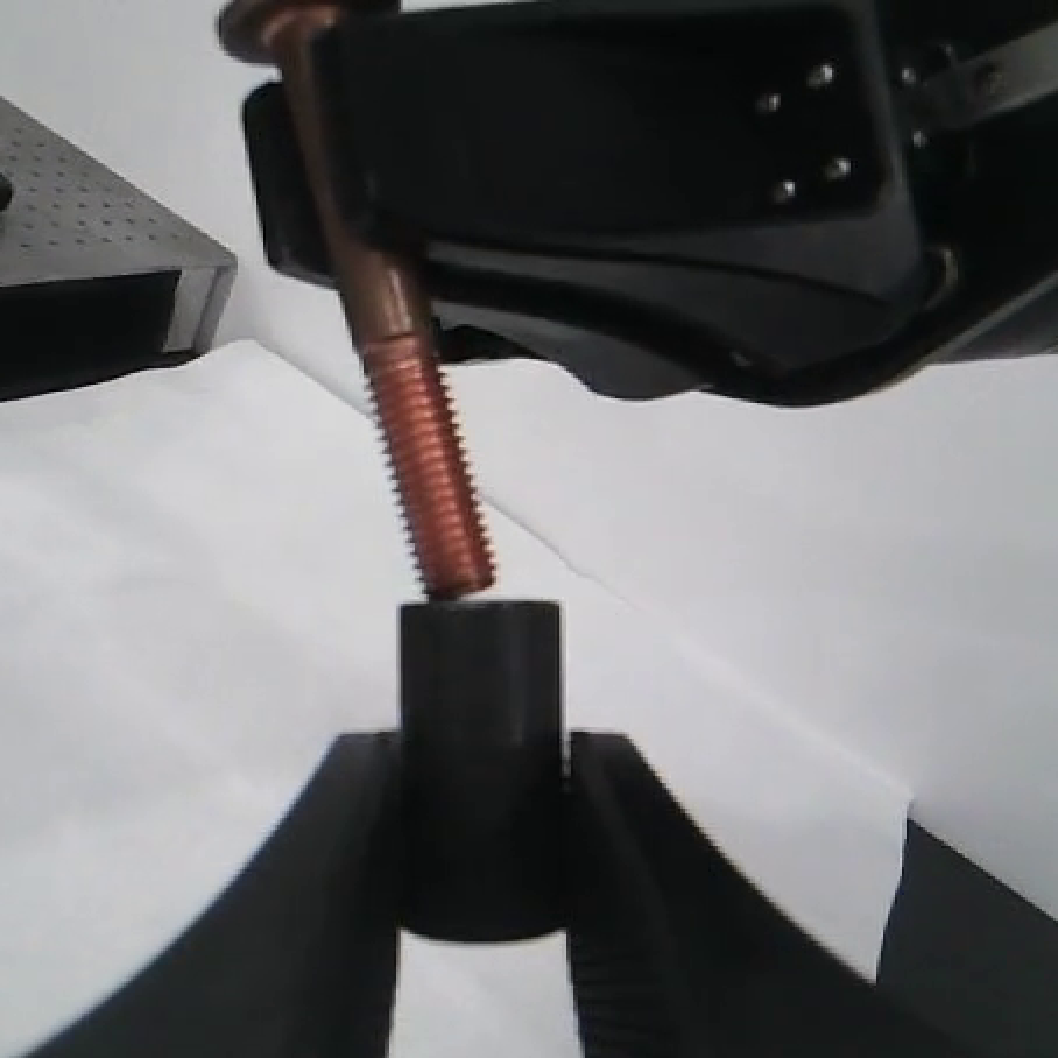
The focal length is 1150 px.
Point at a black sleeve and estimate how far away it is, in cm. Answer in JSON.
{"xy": [483, 772], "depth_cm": 11.2}
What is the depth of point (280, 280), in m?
0.895
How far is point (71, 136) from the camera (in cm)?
95.3
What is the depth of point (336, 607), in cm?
68.2
